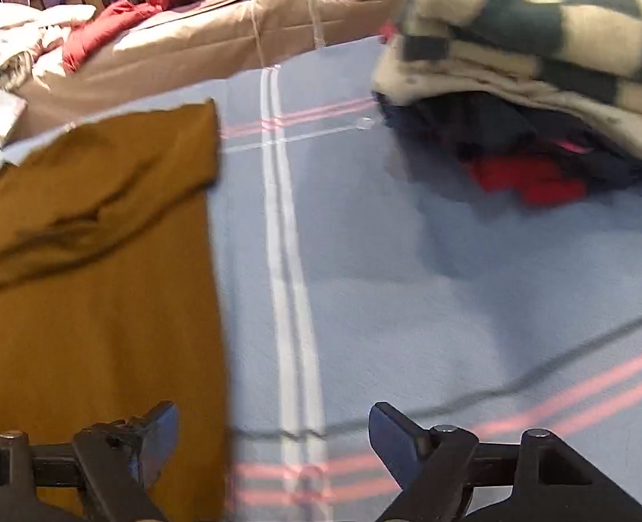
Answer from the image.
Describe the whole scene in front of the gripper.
A two-jawed black gripper hovers over a blue striped fabric surface. A brown garment lies on the left, and a pile of folded fabrics sits at the upper right. More cloth items are visible in the background at the upper left.
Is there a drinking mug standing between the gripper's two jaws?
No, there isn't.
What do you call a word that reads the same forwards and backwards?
A palindrome.
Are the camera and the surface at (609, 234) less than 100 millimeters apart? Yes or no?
No.
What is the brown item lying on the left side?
It is a piece of brown fabric, apparently a garment, with its top part folded over.
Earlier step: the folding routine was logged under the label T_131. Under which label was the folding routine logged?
The folding routine was logged under the label T_131.
